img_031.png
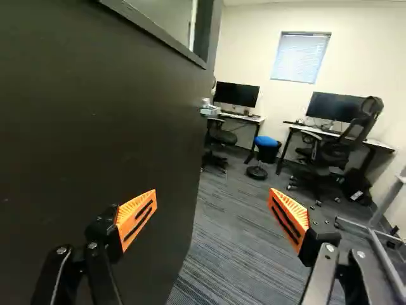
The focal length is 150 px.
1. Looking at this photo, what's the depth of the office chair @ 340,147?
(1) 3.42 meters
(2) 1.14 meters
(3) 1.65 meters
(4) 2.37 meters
3
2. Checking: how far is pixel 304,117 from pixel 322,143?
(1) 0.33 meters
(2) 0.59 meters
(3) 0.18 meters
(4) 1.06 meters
4
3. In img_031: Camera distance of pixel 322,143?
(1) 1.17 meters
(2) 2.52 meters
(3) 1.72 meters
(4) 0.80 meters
3
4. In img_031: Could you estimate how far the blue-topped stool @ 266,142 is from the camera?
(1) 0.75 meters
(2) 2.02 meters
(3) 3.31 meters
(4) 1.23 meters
2
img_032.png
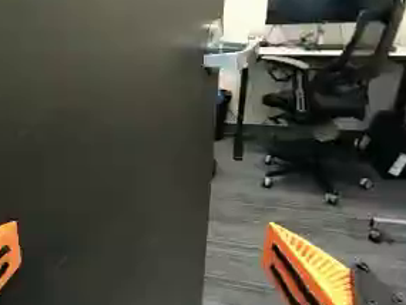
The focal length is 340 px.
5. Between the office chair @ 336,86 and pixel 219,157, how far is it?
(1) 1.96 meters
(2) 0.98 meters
2
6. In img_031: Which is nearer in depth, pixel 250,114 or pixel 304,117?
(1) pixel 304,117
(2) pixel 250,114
1
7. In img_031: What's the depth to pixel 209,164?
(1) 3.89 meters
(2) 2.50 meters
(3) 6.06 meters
2
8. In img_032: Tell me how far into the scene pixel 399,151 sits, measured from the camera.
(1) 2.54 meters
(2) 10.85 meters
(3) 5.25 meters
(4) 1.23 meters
1
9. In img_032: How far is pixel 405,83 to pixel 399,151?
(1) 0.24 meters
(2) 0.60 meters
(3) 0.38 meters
2
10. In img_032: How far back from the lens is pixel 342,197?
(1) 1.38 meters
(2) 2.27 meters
2
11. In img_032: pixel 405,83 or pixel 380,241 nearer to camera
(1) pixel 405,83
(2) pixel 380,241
2
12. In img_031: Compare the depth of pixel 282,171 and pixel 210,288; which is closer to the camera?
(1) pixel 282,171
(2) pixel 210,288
2
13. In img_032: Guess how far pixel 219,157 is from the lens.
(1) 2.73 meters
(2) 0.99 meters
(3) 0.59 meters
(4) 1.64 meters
1
